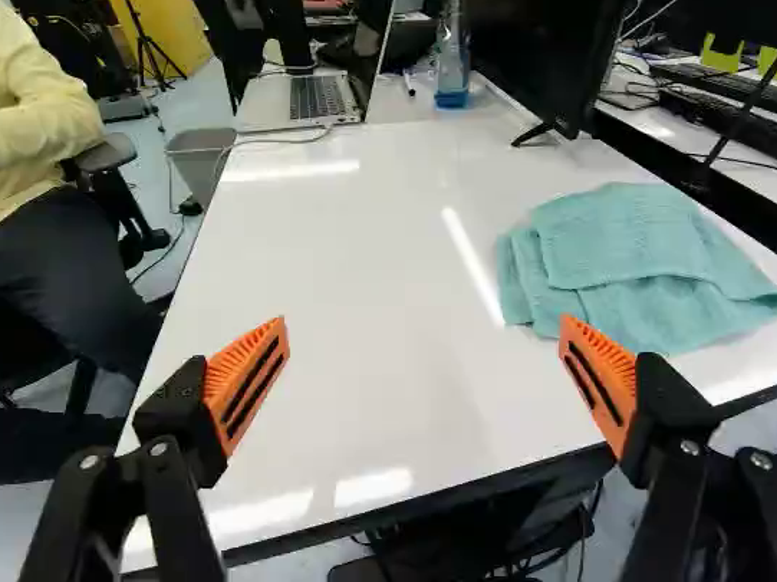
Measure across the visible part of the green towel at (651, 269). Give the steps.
Actual size ≈ 23.0 cm
Opposite edges: (499, 269), (757, 269)
Apparent size = 757 - 499 = 258 px
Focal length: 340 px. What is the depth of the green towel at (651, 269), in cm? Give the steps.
Depth = focal length * actual size / apparent size = 340 * 23.0 / 258 = 30.3 cm
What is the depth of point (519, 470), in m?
0.203
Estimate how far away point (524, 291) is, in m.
0.300
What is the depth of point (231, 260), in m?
0.339
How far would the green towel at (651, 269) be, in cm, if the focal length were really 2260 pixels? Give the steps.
Depth = focal length * actual size / apparent size = 2260 * 23.0 / 258 = 201.5 cm
